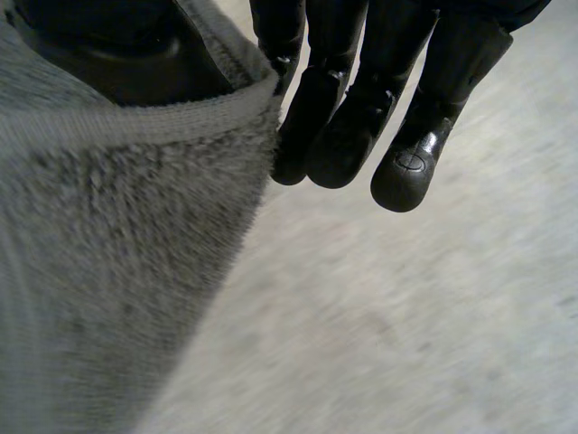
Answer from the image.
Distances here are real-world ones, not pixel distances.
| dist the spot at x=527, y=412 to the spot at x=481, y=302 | 16 cm |
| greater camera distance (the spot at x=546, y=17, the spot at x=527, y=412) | the spot at x=546, y=17 |
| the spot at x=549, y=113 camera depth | 74 cm |
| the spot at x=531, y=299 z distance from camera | 57 cm |
